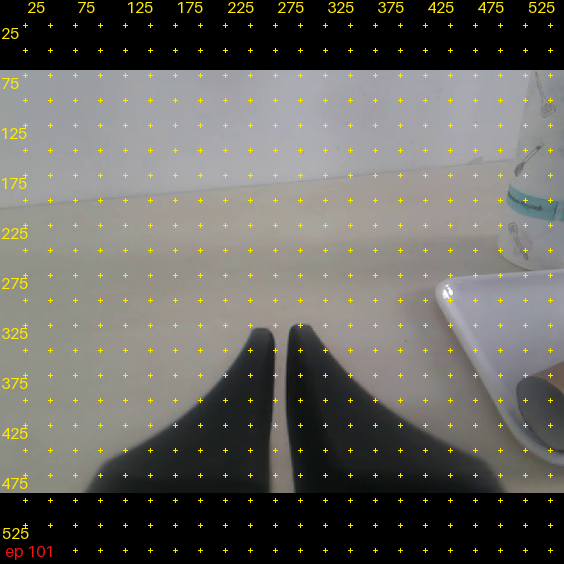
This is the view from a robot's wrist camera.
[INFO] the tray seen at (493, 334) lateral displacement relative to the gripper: Right by 6.7 inches.
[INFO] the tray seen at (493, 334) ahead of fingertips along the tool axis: 8.3 inches.
